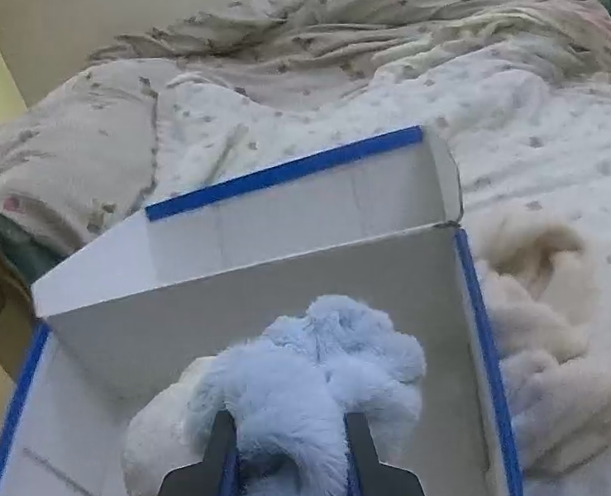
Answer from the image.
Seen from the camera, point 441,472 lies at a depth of 31 cm.
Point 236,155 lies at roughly 101 cm from the camera.
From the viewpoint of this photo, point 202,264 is 58 cm away.
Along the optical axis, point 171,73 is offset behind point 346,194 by 72 cm.
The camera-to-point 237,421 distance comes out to 11 cm.
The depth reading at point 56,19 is 157 cm.
